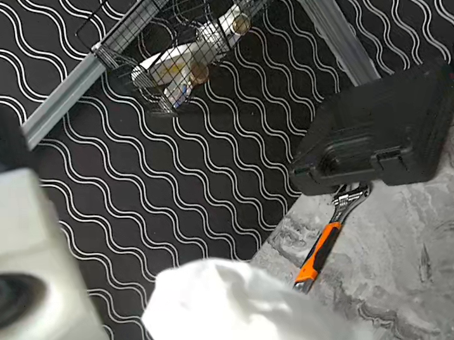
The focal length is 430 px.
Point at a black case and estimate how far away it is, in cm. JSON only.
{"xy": [376, 135], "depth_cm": 62.7}
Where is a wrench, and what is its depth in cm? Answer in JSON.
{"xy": [350, 194], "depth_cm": 66.6}
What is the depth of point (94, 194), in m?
0.667
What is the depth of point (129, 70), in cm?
65.5
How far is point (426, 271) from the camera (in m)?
0.498
